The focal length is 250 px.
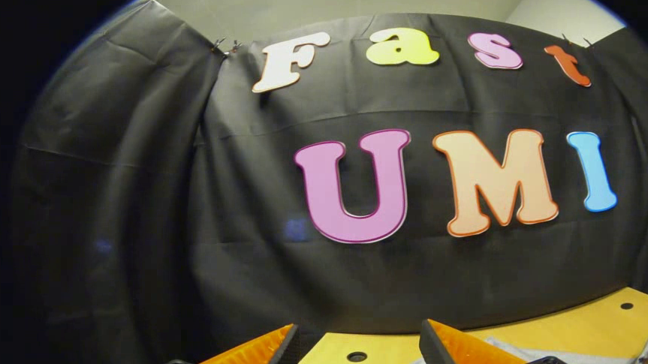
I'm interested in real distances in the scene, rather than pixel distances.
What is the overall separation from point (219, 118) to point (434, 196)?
74.2 centimetres

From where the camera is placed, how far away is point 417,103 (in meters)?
0.612

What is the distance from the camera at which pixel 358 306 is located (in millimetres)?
575

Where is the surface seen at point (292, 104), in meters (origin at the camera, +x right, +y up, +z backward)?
(-0.106, 0.280, -0.727)

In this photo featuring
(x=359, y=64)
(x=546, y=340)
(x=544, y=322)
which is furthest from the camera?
(x=359, y=64)

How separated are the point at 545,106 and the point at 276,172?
876 millimetres

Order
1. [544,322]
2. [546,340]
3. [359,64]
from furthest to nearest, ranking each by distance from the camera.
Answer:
[359,64]
[544,322]
[546,340]

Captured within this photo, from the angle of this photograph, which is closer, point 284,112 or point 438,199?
point 438,199

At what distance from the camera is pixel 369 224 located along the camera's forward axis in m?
0.585

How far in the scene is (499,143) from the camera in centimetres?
50.8

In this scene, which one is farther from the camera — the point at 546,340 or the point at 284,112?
the point at 284,112

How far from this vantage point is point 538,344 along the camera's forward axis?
9.96 inches

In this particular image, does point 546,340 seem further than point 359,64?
No

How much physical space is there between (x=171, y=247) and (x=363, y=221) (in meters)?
0.550

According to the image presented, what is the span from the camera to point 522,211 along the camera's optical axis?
1.472 ft

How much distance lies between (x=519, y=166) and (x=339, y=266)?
58.2cm

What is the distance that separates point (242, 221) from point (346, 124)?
43.8 cm

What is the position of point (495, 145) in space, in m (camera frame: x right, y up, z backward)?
(0.439, 0.131, -0.511)

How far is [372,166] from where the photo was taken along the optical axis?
611 mm

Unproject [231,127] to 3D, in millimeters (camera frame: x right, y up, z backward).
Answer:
(-314, 215, -758)

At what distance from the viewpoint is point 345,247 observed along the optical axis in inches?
23.90

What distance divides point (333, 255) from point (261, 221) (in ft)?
0.788

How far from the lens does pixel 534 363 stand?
38mm
